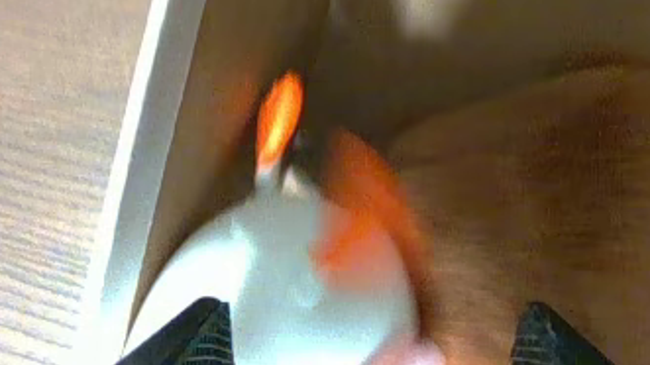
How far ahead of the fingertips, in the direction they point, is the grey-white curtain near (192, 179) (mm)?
There isn't a grey-white curtain in this view.
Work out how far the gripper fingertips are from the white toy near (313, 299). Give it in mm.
About 17 mm
